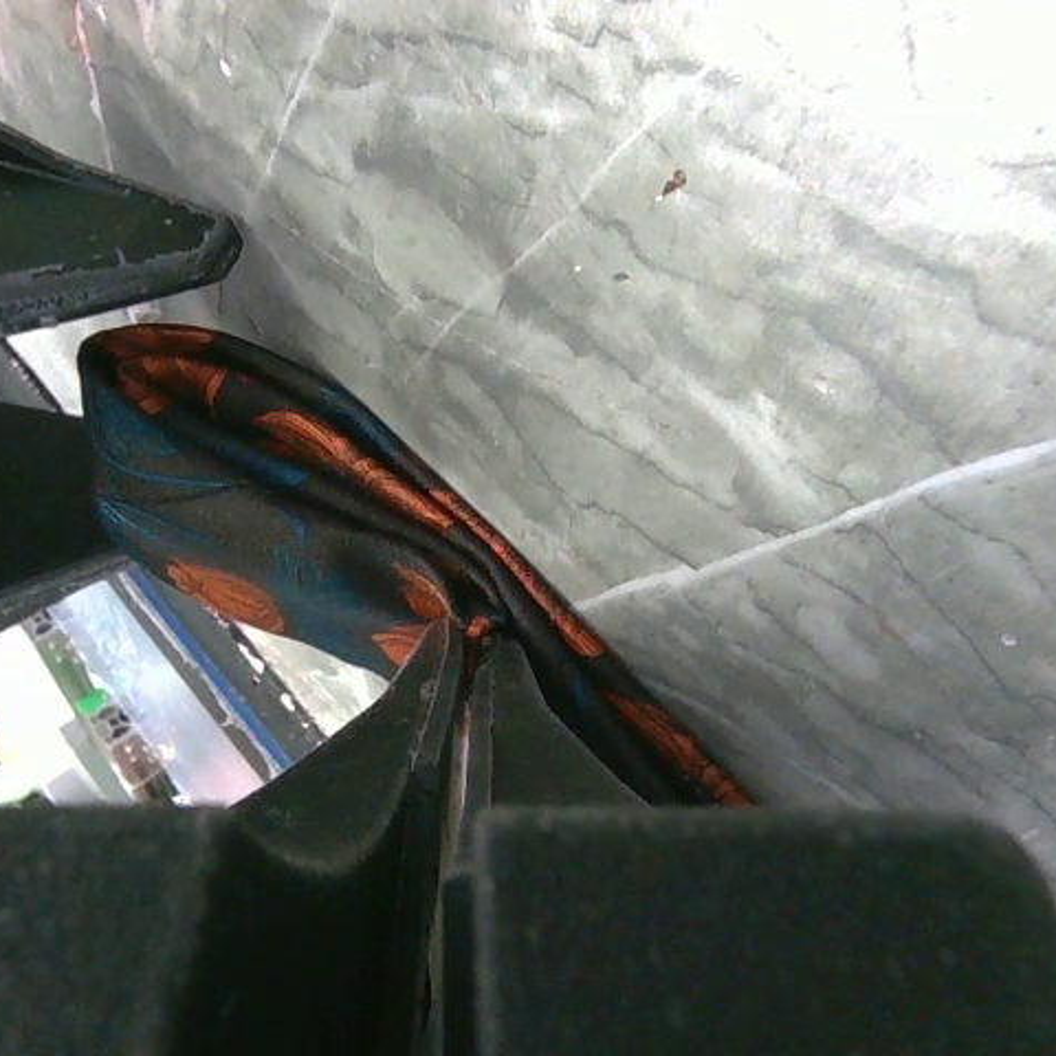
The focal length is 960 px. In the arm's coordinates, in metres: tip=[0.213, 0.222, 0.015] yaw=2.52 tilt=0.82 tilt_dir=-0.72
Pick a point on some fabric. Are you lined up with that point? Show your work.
Fabric: at (271, 500)
Where the gripper would land if lowered straight down: (512, 616)
Gap right in the picture ≈ -0.033 m
Gap up in the picture ≈ 0.017 m
Picture right, in the arm's axes = (cos(yaw), sin(yaw)) = (cos(2.52), sin(2.52)) = (-0.813, 0.582)
Picture up, in the arm's axes = (-sin(yaw), cos(yaw)) = (-0.582, -0.813)
Move = gap right · picture right + gap up · picture up = -0.033 · (-0.813, 0.582) + 0.017 · (-0.582, -0.813) = (0.017, -0.033) m
Goal = tip + move = (0.213, 0.222) + (0.017, -0.033) = (0.230, 0.189) m
Length of the move = √(0.017² + (-0.033)²) = 0.037 m
Lined up (within 0.02 m)? 0.037 ≥ 0.02, so no
